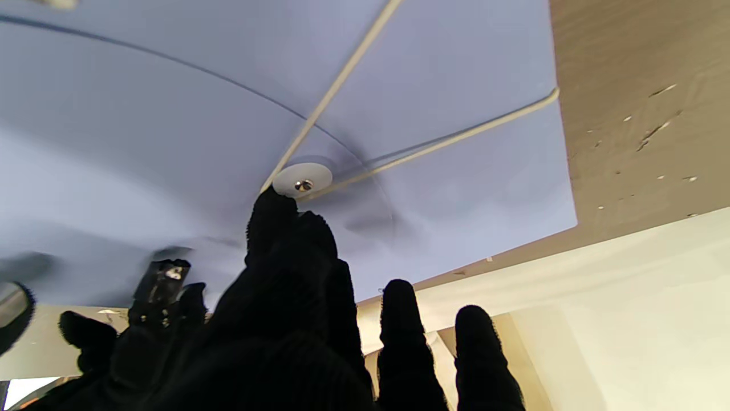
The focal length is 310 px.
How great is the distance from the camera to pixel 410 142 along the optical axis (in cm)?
11.4

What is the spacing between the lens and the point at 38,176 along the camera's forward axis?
0.104 metres

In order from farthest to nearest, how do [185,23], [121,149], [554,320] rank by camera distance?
[554,320]
[121,149]
[185,23]

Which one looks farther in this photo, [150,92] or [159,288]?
[159,288]

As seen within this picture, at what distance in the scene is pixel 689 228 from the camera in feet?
1.068

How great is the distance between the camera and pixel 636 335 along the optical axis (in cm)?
31.3

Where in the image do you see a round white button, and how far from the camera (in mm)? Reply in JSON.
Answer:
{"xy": [303, 180], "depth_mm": 125}

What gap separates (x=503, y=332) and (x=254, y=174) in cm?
37.2

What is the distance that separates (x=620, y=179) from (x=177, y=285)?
0.928 ft

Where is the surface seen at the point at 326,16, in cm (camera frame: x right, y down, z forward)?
(-0.6, -4.7, 7.4)

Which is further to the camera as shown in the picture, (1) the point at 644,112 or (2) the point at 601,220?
(2) the point at 601,220

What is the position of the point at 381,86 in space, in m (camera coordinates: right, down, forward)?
(0.008, -0.038, 0.094)

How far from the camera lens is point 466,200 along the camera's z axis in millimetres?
154

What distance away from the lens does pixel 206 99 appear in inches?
3.56

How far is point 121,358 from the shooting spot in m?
0.130

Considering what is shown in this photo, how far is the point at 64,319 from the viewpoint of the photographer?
18.5 centimetres

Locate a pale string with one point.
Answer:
(342,79)

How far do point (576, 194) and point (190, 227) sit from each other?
25.0cm

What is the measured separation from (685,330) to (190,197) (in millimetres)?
441
